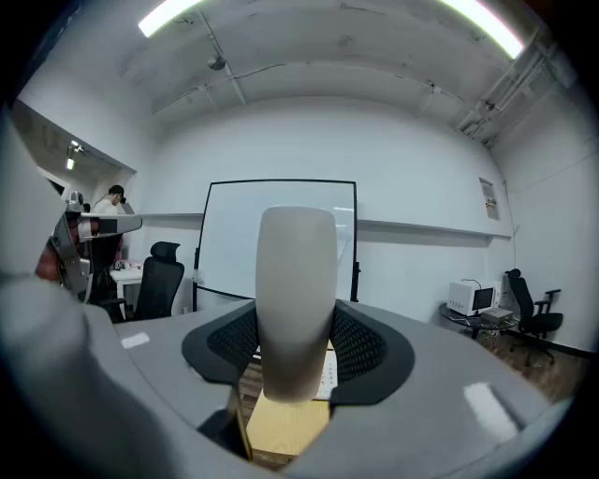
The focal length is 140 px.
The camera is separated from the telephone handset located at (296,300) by 7.8 centimetres.
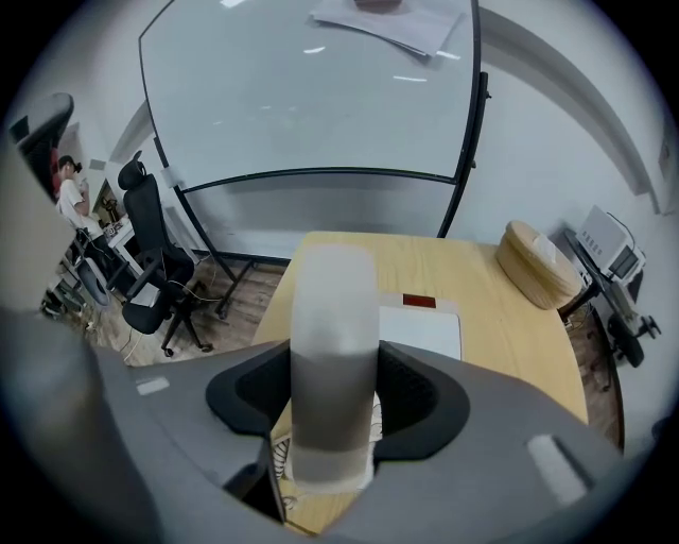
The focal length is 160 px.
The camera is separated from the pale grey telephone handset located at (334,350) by 7.7 centimetres.
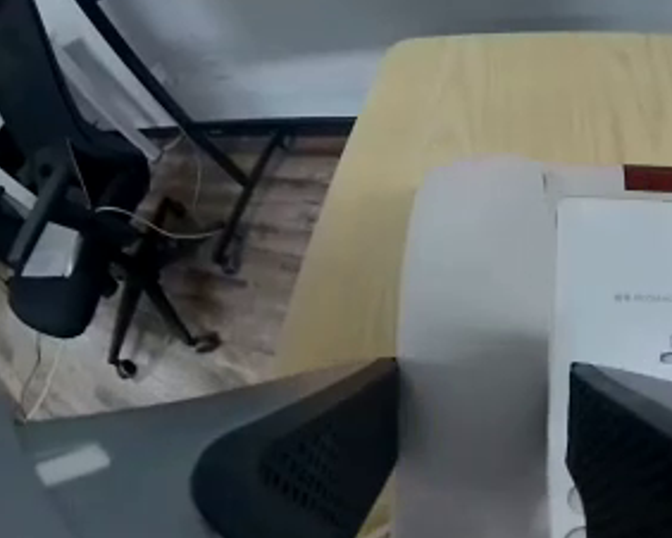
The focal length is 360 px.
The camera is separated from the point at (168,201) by 159.1 centimetres.
